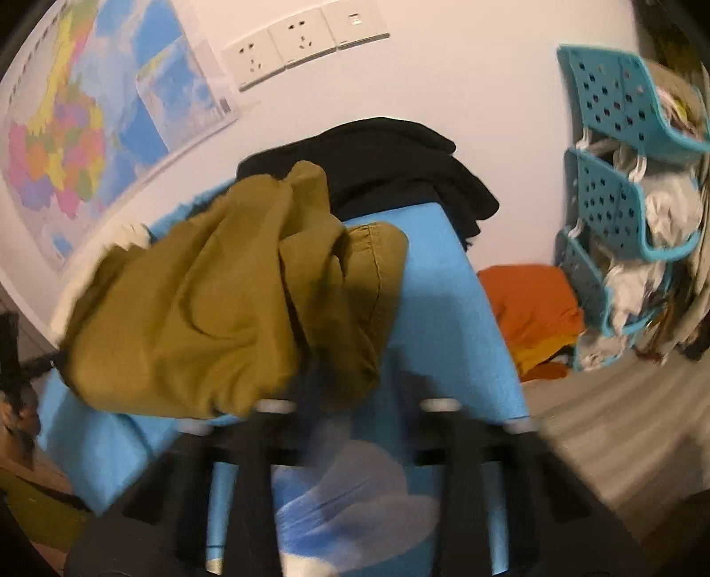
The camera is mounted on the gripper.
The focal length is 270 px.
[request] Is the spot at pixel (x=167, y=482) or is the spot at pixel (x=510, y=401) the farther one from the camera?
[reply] The spot at pixel (x=510, y=401) is more distant.
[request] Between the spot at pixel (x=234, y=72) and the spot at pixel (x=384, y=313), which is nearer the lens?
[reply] That's the spot at pixel (x=384, y=313).
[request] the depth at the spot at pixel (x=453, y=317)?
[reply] 150 millimetres from the camera.
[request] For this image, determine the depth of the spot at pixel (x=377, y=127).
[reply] 353 millimetres or so.
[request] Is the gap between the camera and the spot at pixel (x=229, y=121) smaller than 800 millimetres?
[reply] Yep.
